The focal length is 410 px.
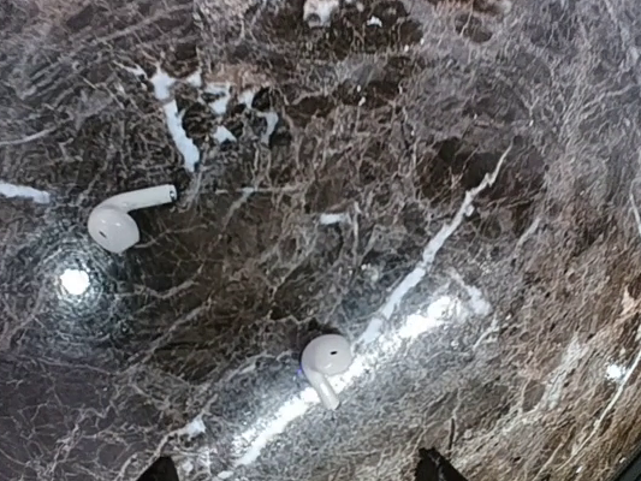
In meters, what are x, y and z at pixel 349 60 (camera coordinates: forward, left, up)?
(0.147, -0.012, 0.068)

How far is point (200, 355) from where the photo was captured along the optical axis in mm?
140

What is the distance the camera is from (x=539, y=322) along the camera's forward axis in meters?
0.176

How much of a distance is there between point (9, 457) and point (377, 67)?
222 mm

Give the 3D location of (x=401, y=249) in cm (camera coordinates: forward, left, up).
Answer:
(15.6, -3.1, -0.3)

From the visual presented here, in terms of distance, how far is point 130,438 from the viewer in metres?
0.135

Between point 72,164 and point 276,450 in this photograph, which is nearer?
point 72,164

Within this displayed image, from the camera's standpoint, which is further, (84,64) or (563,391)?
(563,391)

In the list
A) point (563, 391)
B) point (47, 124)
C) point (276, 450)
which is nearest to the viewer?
point (47, 124)

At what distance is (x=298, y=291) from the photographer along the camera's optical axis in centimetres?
14.8

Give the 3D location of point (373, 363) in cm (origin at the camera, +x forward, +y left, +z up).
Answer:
(15.6, -2.1, -4.8)

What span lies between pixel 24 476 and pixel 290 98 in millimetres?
192

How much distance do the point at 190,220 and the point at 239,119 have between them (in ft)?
0.129

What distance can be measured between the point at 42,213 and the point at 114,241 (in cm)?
3.4

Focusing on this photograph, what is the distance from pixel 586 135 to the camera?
0.178 meters

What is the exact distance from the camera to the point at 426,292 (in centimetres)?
16.0

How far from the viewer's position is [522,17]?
0.545 ft

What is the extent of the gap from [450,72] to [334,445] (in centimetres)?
16.1

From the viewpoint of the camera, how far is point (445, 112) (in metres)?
0.158

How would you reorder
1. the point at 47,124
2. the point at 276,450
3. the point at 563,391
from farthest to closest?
the point at 563,391 → the point at 276,450 → the point at 47,124

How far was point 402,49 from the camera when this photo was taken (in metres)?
0.152

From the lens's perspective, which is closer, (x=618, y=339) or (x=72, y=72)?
(x=72, y=72)

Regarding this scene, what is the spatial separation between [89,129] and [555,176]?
19.8cm
